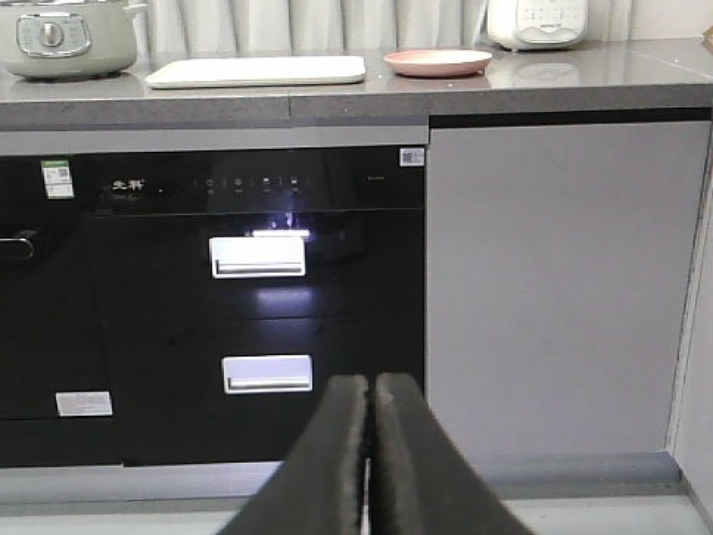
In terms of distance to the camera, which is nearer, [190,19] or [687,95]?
[687,95]

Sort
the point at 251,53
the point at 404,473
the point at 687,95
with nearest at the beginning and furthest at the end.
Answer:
the point at 404,473 → the point at 687,95 → the point at 251,53

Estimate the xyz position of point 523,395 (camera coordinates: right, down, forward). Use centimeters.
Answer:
(31.7, 24.3, 138.7)

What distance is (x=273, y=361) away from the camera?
1366 mm

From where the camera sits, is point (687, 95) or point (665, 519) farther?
point (665, 519)

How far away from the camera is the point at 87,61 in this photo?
4.332ft

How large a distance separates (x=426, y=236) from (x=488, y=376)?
0.309 m

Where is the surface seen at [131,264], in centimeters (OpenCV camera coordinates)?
(-39.1, -0.5, 128.7)

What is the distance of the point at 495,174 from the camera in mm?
1207

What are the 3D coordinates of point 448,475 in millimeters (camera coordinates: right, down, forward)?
(11, 24, 86)

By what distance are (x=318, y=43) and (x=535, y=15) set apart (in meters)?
0.523

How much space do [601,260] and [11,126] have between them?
1006mm

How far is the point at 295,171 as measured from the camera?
1217mm

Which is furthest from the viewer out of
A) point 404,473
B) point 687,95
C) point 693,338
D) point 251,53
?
point 251,53

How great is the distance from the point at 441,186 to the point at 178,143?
1.435 feet

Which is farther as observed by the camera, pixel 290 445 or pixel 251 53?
pixel 251 53

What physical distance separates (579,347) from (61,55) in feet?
3.494

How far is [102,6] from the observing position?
131.6 centimetres

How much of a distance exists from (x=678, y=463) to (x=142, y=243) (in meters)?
1.065

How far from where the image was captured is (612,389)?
1.379 meters

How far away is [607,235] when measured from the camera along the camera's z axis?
1.249 metres

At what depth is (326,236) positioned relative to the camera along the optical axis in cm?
126.4

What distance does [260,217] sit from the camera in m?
1.251
